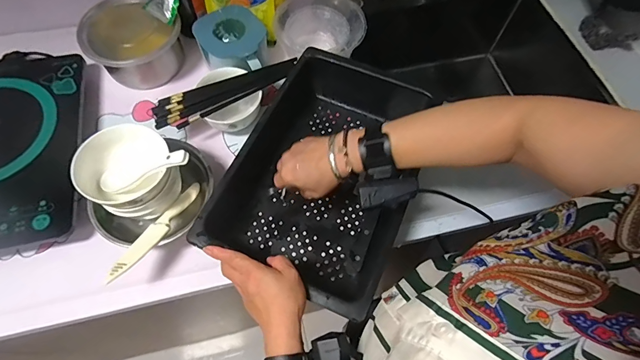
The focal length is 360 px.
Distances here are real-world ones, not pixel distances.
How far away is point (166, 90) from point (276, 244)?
0.361 meters

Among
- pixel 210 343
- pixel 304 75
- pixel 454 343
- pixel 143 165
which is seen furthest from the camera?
pixel 210 343

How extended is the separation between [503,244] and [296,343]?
0.234 meters

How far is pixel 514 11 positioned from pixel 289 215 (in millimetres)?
744

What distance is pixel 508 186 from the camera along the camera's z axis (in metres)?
0.583

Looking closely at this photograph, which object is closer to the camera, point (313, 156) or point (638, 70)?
point (313, 156)

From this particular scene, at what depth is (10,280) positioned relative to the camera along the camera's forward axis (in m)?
0.511

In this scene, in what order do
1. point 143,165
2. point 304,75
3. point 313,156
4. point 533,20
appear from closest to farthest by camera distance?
point 313,156 < point 143,165 < point 304,75 < point 533,20

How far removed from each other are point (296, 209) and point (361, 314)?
199 mm

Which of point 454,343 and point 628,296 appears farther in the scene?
point 454,343

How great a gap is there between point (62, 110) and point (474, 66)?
36.09 inches

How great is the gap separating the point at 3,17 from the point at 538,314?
43.43 inches

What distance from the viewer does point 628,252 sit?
19.8 cm

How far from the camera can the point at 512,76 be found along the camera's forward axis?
36.40 inches

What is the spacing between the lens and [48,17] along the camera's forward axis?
86.2cm

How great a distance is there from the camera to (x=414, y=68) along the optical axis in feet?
3.068

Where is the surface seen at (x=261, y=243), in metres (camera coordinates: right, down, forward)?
(-0.088, 0.095, 0.544)

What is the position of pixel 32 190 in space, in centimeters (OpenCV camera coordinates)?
(-41.6, 1.6, 52.7)

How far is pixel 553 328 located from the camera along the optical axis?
0.200m

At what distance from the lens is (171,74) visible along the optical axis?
670mm

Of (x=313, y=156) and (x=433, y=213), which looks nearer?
(x=313, y=156)

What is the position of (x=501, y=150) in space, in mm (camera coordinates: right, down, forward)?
(183, -29, 367)

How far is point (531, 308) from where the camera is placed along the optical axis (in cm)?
20.8
